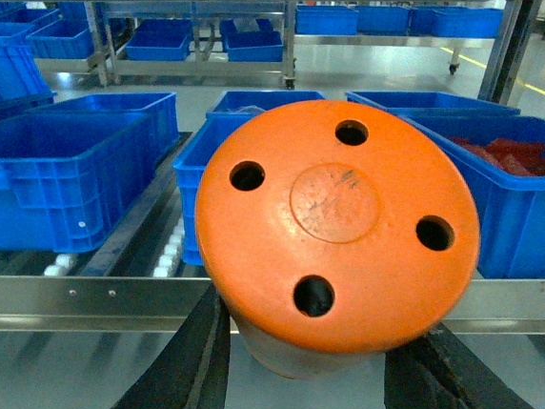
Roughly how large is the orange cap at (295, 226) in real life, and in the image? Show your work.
Real span ~ 5.0 cm
Edges: (196, 226), (478, 226)
Apparent span = 478 - 196 = 282 px
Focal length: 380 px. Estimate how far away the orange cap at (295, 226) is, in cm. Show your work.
Distance = focal length * real span / apparent span = 380 * 5.0 / 282 = 6.7 cm
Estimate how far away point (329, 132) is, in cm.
7.2
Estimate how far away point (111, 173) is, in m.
0.70
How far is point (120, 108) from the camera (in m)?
1.34
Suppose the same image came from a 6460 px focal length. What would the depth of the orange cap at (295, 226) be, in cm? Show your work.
Distance = focal length * real span / apparent span = 6460 * 5.0 / 282 = 114.5 cm
